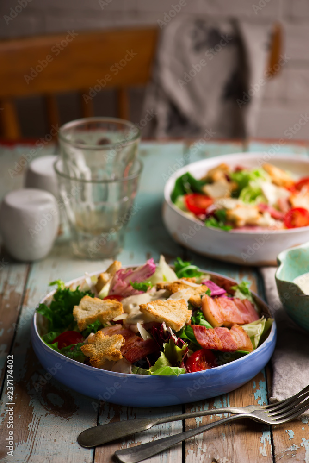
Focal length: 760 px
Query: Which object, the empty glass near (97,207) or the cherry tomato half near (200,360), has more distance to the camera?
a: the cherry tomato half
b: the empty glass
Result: b
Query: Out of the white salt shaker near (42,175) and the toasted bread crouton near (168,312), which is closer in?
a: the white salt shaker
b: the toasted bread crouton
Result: b
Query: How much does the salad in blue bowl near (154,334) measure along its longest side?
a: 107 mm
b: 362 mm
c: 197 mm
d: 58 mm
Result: c
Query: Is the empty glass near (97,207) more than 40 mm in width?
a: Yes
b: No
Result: a
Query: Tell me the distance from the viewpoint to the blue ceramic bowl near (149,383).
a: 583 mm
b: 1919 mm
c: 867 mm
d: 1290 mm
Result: a
